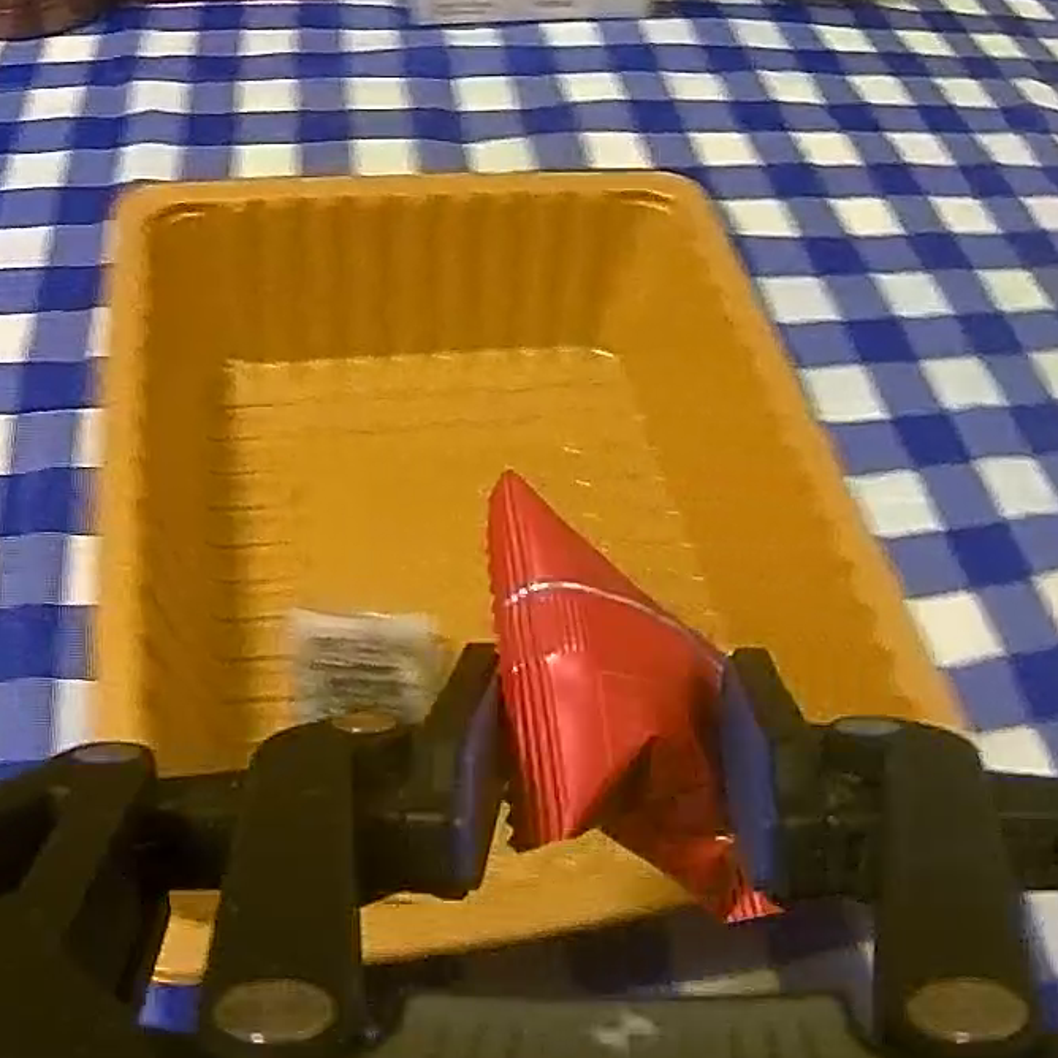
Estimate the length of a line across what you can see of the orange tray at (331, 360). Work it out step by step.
True size ≈ 21.3 cm
Edge pixels: (96, 483), (822, 435)
Size in pixels = √((822 - 96)² + (483 - 435)²) = 728 px
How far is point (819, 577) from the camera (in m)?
0.34
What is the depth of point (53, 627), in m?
0.33
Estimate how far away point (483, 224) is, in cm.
42.2
